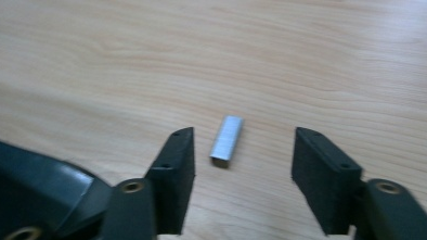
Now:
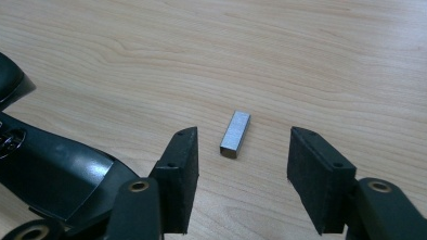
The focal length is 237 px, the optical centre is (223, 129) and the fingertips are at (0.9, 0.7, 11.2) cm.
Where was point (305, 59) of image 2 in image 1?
[298, 55]
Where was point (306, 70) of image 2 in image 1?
[300, 67]
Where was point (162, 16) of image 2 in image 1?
[145, 12]
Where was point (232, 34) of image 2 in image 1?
[221, 29]
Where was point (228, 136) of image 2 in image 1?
[218, 143]
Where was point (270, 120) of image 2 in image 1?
[264, 123]
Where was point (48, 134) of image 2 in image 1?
[19, 147]
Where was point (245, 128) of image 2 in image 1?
[237, 134]
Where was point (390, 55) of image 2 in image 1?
[388, 49]
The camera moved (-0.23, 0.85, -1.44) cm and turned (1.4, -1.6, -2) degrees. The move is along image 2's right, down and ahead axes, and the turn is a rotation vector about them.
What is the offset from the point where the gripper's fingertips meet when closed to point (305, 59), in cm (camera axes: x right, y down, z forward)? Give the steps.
Same point in image 1: (298, 55)
Lens distortion: small
With the camera's turn undone = (298, 55) rotated by (-1.4, 1.6, 2) degrees = (307, 63)
Shift in y = 63 − 59 = 4 px, too small to triangulate
Depth by eye ≈ 23.1 cm
Right of the camera ≈ 8.0 cm
Down from the camera ≈ -7.0 cm
From the fingertips = (right, down, depth) − fingertips = (8.0, -7.0, 23.1) − (0.9, 0.7, 11.2) = (7.1, -7.7, 11.9) cm
Between the fingers? no
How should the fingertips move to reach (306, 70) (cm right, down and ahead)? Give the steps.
Same point in image 1: (300, 67)
Lens distortion: small
With the camera's turn undone = (300, 67) rotated by (-1.4, 1.6, 2) degrees = (309, 75)
Shift in y = 75 − 70 = 5 px, too small to triangulate
Depth by eye ≈ 22.1 cm
Right of the camera = (x − centre x) × depth / focal length = (306 − 223) × 22.1 / 237 = 7.7 cm
Down from the camera = (y − centre y) × depth / focal length = (70 − 129) × 22.1 / 237 = -5.5 cm
From the fingertips = (right, down, depth) − fingertips = (7.7, -5.5, 22.1) − (0.9, 0.7, 11.2) = (6.8, -6.2, 10.9) cm
Between the fingers? no
